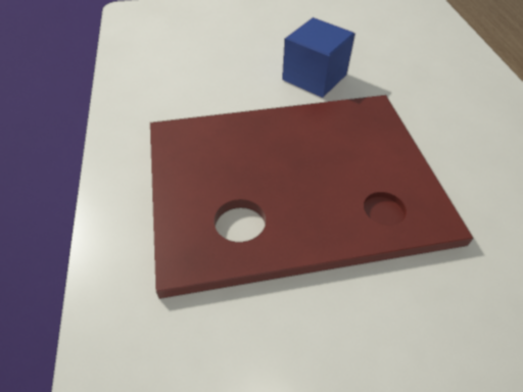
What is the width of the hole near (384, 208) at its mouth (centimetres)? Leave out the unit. 2.6
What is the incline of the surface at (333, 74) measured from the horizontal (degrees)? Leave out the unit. 90
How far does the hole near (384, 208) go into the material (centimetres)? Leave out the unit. 0.5
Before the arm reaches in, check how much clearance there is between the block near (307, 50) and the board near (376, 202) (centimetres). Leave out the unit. 1.4
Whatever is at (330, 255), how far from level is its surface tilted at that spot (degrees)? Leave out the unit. 2
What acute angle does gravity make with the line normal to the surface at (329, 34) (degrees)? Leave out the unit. 0
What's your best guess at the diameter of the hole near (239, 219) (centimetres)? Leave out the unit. 3.1
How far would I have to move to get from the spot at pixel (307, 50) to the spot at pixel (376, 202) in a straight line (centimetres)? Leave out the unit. 13.2
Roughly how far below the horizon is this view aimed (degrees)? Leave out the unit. 51
